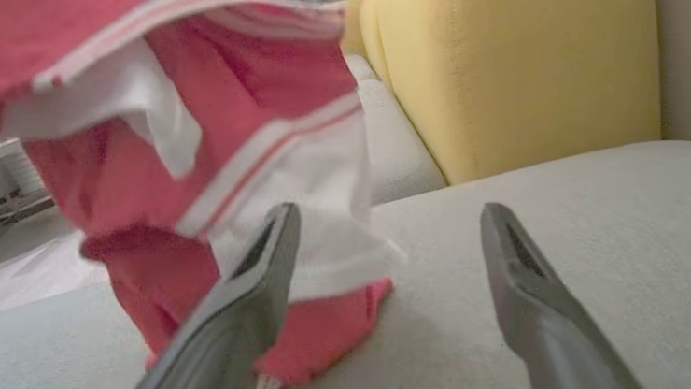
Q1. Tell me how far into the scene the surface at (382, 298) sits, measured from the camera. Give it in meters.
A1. 0.353 meters

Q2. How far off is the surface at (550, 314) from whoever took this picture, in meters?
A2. 0.074 meters

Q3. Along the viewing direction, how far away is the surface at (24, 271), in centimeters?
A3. 187.5 centimeters

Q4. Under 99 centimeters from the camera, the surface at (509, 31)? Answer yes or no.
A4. yes

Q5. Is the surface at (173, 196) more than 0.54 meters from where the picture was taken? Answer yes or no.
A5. no

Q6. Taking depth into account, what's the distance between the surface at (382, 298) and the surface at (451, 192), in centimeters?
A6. 20.6 centimeters

